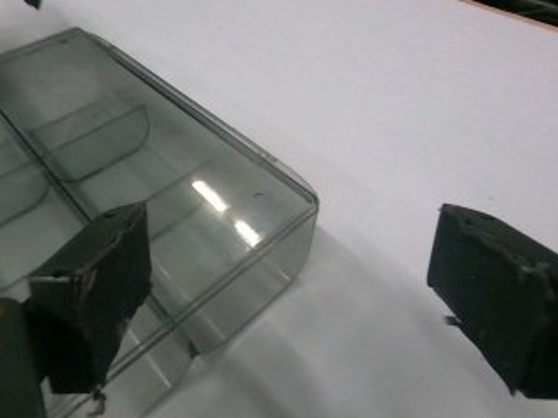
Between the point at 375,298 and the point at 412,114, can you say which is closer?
the point at 375,298

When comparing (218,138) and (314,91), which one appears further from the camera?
(314,91)

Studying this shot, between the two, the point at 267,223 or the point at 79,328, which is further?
the point at 267,223

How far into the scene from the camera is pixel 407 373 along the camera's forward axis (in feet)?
0.48

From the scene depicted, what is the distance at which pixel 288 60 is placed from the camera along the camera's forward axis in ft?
0.94

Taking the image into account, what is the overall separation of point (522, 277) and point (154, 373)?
0.12m

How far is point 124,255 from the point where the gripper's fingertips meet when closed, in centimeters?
4.9

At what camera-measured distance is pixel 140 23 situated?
31.9 centimetres

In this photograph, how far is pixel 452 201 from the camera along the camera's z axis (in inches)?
8.00

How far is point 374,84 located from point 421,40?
0.259ft

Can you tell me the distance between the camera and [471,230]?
85 mm

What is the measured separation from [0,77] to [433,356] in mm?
324

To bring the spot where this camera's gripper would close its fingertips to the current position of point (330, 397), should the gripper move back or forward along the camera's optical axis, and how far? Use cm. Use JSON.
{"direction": "forward", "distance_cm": 2.8}

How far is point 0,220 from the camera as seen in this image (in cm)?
18.1

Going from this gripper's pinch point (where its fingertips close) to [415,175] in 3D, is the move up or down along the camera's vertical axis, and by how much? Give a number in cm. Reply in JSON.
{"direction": "up", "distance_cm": 2.5}

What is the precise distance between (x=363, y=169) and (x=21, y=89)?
239 millimetres

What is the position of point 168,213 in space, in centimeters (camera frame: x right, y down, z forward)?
(-5.6, 0.2, 18.9)

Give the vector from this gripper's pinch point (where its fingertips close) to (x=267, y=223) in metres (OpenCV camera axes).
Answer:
(-0.007, 0.001, 0.075)

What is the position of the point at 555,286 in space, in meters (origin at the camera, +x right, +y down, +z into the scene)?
(0.046, 0.013, 0.066)

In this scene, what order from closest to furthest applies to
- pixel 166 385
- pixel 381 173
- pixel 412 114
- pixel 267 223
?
1. pixel 166 385
2. pixel 267 223
3. pixel 381 173
4. pixel 412 114

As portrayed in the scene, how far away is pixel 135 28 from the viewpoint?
313 mm

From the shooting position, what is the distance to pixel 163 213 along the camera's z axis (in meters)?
0.19

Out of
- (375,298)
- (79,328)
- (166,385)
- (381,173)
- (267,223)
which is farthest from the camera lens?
(381,173)

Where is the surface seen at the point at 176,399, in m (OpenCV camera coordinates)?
(-0.038, 0.070, 0.136)

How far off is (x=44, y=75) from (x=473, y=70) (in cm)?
31.2

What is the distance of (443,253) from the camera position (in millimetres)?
94

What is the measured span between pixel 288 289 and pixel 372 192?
0.242ft
